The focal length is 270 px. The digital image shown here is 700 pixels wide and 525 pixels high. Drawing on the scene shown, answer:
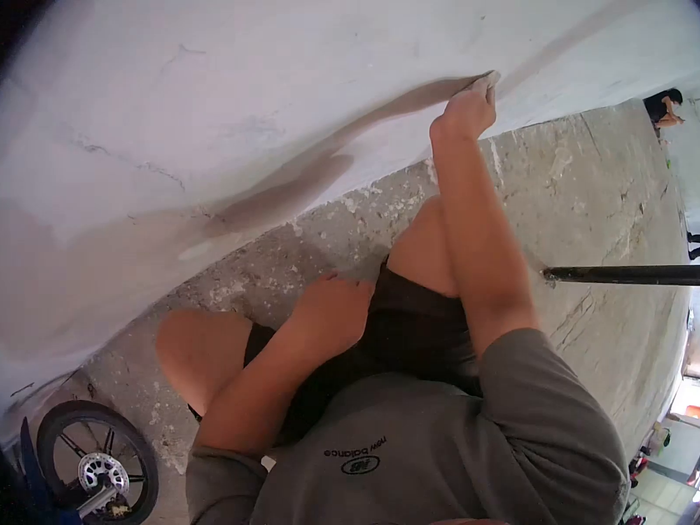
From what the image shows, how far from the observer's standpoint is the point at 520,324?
0.239 meters

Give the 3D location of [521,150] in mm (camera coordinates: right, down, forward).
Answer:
(678, -461, 858)

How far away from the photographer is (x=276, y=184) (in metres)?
0.395

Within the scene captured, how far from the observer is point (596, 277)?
70.7cm

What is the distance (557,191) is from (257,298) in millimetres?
1246

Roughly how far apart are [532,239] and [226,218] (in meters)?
1.004

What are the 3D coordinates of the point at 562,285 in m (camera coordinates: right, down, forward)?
(0.896, 0.097, 0.884)

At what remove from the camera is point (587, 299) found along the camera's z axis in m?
0.921

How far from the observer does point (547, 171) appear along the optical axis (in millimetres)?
895

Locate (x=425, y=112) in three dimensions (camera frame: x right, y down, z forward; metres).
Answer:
(0.115, -0.238, 0.367)

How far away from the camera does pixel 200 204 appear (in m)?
0.296

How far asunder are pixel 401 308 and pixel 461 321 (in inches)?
3.72

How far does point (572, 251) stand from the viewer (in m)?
0.908

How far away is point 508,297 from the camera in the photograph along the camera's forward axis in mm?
251

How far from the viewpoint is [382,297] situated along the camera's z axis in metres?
0.426

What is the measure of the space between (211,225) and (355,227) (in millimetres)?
431

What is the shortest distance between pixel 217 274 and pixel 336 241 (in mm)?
342
